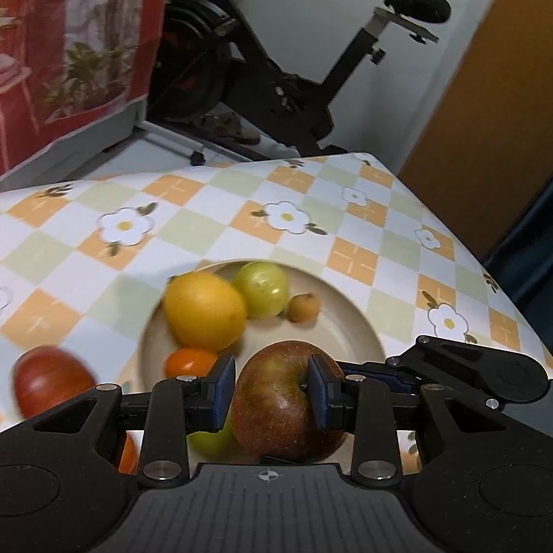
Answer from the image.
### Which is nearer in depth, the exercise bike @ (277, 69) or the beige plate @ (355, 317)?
The beige plate

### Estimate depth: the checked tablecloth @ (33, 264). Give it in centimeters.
About 28.8 cm

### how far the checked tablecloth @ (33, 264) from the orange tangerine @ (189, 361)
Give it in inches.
About 7.3 in

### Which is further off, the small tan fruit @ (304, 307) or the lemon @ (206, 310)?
The small tan fruit

